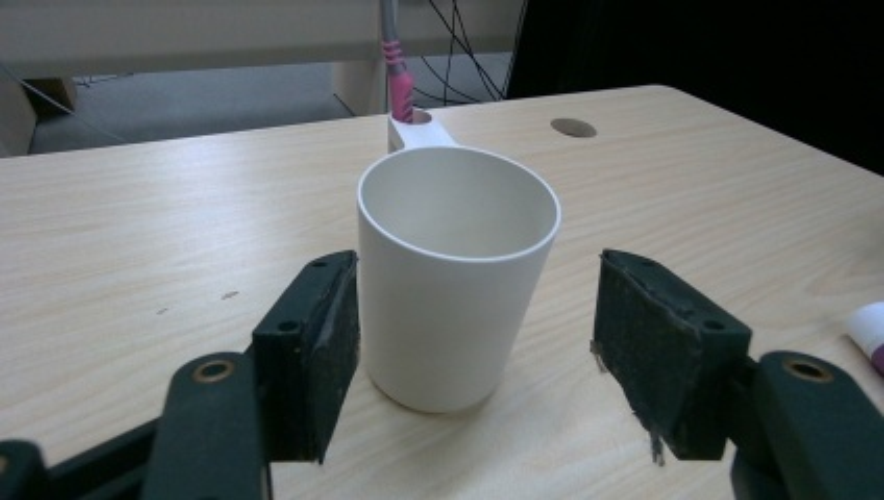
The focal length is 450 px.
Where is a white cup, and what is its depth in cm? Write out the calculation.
Pixel: (459, 211)
Endpoints: (386, 391), (479, 150)
Size in the image = √((479 - 386)² + (391 - 150)²) = 258 px
Actual size ≈ 11.3 cm
Depth = focal length · actual size / size in the image = 450 · 11.3 / 258 = 19.7 cm
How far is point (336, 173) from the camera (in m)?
0.36
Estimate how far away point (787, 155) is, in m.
0.47
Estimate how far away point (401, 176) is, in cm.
19.0
